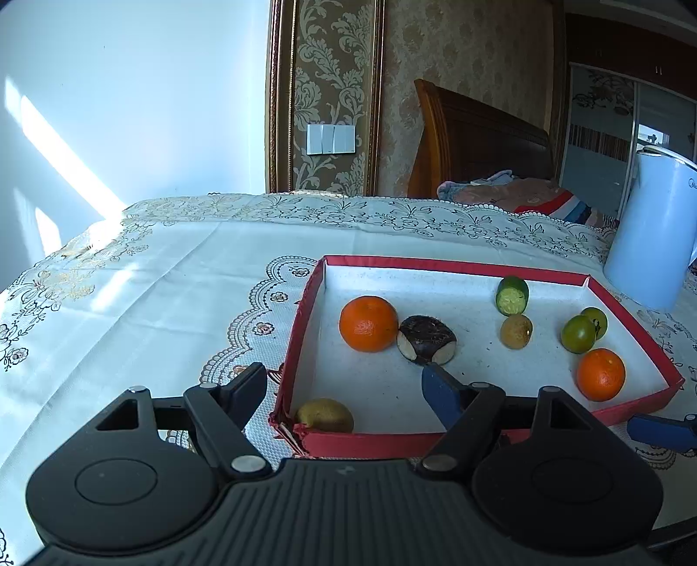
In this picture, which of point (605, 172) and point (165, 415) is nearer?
point (165, 415)

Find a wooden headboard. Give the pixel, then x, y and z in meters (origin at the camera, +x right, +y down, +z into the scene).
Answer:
(479, 139), at (0.629, -0.699, 1.305)

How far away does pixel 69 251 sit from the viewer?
1.248 feet

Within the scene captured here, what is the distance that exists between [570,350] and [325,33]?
953 mm

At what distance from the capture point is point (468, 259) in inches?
15.56

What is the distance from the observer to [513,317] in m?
0.243

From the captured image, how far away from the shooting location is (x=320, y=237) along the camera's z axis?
16.89 inches

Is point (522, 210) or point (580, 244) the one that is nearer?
point (580, 244)

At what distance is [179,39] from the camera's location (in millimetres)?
543

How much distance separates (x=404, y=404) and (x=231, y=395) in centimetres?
13.0

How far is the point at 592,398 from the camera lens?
0.593 ft

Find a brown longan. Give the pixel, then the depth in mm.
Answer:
(516, 332), 233 mm

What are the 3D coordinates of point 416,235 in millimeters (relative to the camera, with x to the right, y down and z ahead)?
(102, -79, 454)

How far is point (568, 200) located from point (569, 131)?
6.719 ft

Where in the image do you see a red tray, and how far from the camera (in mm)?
(301, 331), 221 mm

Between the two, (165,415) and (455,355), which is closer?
(165,415)

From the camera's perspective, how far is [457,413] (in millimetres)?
98

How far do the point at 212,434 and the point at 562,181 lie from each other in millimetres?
3883

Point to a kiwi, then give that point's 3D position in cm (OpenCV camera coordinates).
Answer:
[325,416], at (-1.0, 6.4, 15.6)

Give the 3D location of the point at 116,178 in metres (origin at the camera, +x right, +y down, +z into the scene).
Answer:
(-0.565, -0.278, 0.627)

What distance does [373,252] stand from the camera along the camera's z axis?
0.398 meters

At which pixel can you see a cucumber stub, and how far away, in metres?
[512, 296], 0.276 metres
